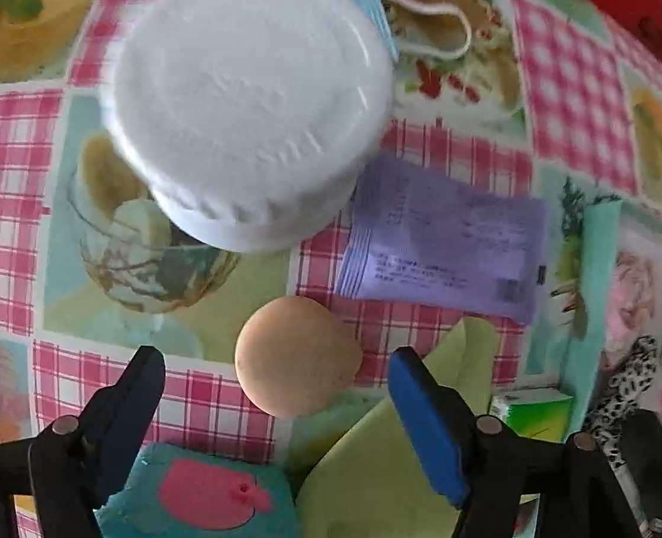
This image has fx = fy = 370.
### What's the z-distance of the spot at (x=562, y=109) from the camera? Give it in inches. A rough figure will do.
roughly 7 in

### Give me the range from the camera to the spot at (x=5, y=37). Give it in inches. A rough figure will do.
roughly 4 in

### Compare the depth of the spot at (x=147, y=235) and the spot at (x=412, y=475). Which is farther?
the spot at (x=412, y=475)

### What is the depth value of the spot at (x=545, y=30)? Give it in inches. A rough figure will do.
roughly 7 in

